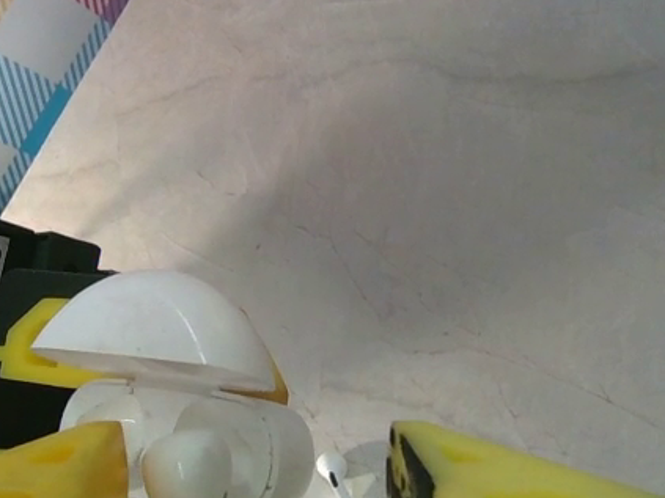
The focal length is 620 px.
Nudging the earbud at (332, 465) sideways with fingers on its left side in the camera's view: toward the gripper or away from the gripper? away from the gripper
Which has less clearance from the photo's bottom edge, the lid or the earbud at (332, 465)? the earbud
If we want the lid and the earbud at (332, 465) less likely to touch, which way should the earbud at (332, 465) be nudged sideways in the picture, left or right? right
To get the lid out of the picture by the shortest sideways route, do I slide it left or right? left
Consider two claims. First: the earbud at (332, 465) is farther from the lens than the lid. Second: the lid is farther from the lens than the earbud at (332, 465). Which one is wrong, the second claim or the first claim? the second claim
